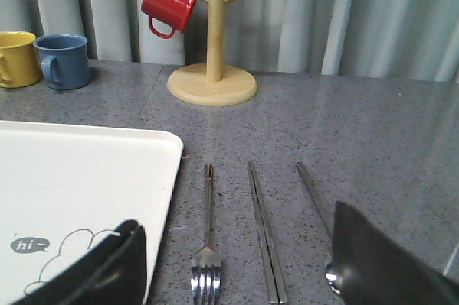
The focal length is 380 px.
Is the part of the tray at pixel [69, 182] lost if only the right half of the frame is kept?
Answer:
yes
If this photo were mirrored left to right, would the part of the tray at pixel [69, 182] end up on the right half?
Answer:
yes
